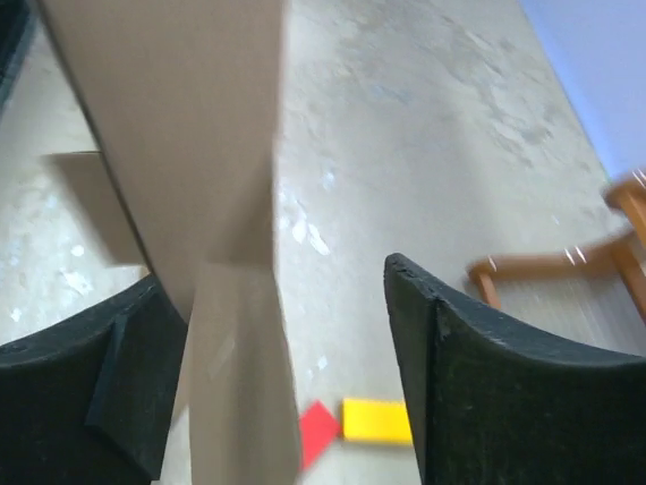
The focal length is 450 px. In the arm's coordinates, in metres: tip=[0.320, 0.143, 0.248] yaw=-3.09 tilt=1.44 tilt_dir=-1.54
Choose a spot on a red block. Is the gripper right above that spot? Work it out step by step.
Red block: at (320, 427)
Spot straight below the gripper: (247, 395)
Error right in the image ≈ 0.055 m
Error up in the image ≈ -0.024 m
Image right, in the arm's axes = (cos(yaw), sin(yaw)) = (cos(-3.09), sin(-3.09)) = (-0.999, -0.052)
Image up, in the arm's axes = (-sin(yaw), cos(yaw)) = (0.052, -0.999)
Move = error right × image right + error up × image up = 0.055 × (-0.999, -0.052) + (-0.024) × (0.052, -0.999) = (-0.056, 0.021) m
Goal = tip + move = (0.320, 0.143) + (-0.056, 0.021) = (0.264, 0.164) m
Length of the move = √((-0.056)² + 0.021²) = 0.060 m
Lined up (within 0.02 m)? 0.060 ≥ 0.02, so no
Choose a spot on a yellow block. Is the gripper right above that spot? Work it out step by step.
Yellow block: at (372, 422)
Spot straight below the gripper: (247, 395)
Error right in the image ≈ 0.096 m
Error up in the image ≈ -0.020 m
Image right, in the arm's axes = (cos(yaw), sin(yaw)) = (cos(-3.09), sin(-3.09)) = (-0.999, -0.052)
Image up, in the arm's axes = (-sin(yaw), cos(yaw)) = (0.052, -0.999)
Move = error right × image right + error up × image up = 0.096 × (-0.999, -0.052) + (-0.020) × (0.052, -0.999) = (-0.097, 0.015) m
Goal = tip + move = (0.320, 0.143) + (-0.097, 0.015) = (0.223, 0.158) m
Length of the move = √((-0.097)² + 0.015²) = 0.098 m
Lined up (within 0.02 m)? 0.098 ≥ 0.02, so no
